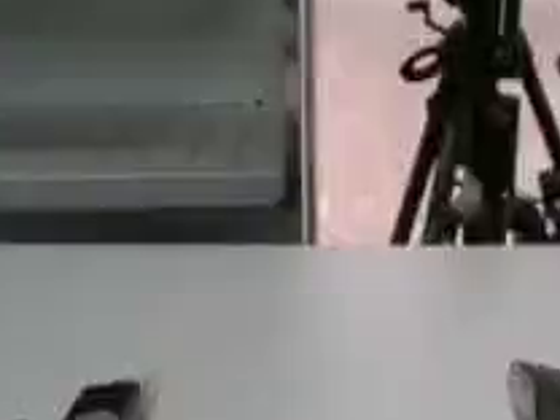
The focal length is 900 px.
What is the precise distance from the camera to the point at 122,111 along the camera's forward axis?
138.6 centimetres

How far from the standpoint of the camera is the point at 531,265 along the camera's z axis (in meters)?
0.579

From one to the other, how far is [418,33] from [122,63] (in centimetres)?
45.4

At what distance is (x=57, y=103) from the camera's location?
4.568ft

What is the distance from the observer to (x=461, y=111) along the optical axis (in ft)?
3.607

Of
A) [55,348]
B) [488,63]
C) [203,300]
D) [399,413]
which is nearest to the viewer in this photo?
[399,413]

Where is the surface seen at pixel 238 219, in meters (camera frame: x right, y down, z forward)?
(-0.064, 0.014, 1.391)

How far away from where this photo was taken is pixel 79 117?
1.353 meters

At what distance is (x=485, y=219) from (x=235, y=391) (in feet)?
2.229

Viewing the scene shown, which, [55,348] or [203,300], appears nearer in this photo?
[55,348]

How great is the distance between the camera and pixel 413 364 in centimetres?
44.8

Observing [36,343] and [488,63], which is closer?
[36,343]

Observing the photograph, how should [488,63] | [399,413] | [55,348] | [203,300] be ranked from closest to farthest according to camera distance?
[399,413] < [55,348] < [203,300] < [488,63]

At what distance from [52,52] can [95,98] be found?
94 millimetres

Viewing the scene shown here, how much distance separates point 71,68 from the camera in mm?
1380

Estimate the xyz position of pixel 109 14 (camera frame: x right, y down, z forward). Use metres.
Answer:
(-0.257, -0.294, 1.356)

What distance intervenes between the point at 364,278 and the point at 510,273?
0.305ft

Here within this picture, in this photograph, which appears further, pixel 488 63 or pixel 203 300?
pixel 488 63

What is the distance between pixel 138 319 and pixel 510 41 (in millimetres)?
635

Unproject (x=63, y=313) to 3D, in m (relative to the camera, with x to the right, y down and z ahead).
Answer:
(-0.125, 0.060, 0.522)

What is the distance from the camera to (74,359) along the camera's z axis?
1.533ft

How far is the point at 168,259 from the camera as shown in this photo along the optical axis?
606mm

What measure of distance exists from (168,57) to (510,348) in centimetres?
99.9
